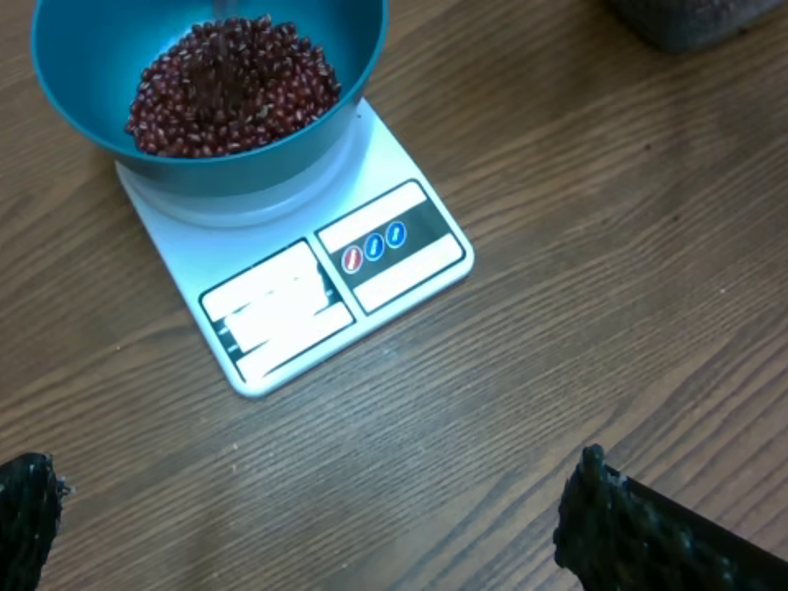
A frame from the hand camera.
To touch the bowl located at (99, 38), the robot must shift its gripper 12 cm left, 7 cm up and 24 cm forward.
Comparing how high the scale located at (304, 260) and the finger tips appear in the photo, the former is higher.
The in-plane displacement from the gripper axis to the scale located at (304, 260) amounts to 1 cm left and 4 cm down.
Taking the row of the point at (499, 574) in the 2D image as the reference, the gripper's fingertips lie above it.
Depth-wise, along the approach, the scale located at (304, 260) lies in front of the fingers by 20 cm.
